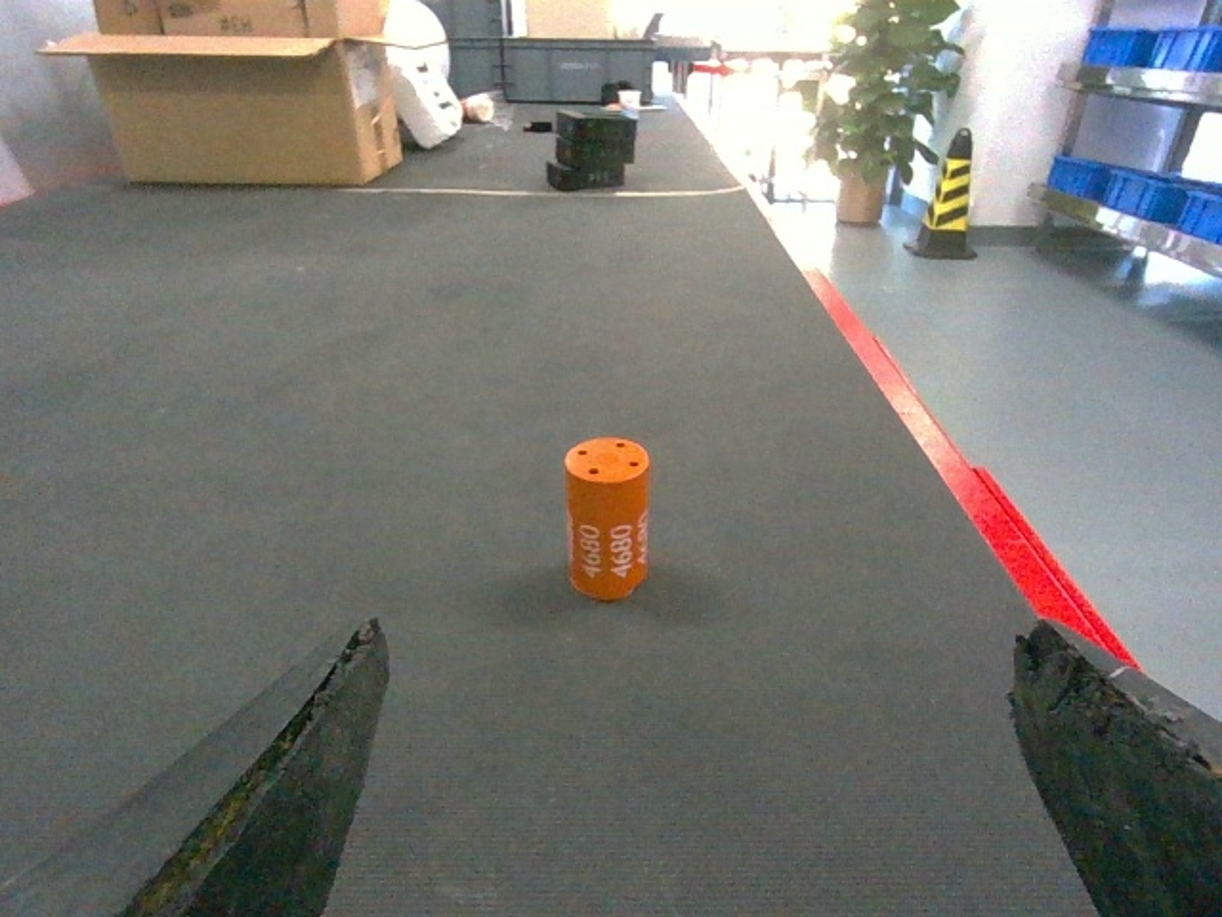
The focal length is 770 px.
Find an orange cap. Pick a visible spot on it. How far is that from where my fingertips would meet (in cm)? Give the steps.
Where the fingertips would meet: at (690, 648), depth ≈ 10.1 cm
Orange cap: at (604, 469), depth ≈ 39.6 cm
Ahead = object depth - fingertip depth = 39.6 - 10.1 = 29.5 cm
Right of the fingertips ≈ -1.8 cm
Down from the fingertips ≈ -2.6 cm
Straight-line distance = √(ahead² + right² + down²) = √(29.5² + (-1.8)² + (-2.6)²) = 29.7 cm
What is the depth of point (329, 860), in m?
0.078
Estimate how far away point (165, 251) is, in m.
1.046
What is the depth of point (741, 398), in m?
0.666
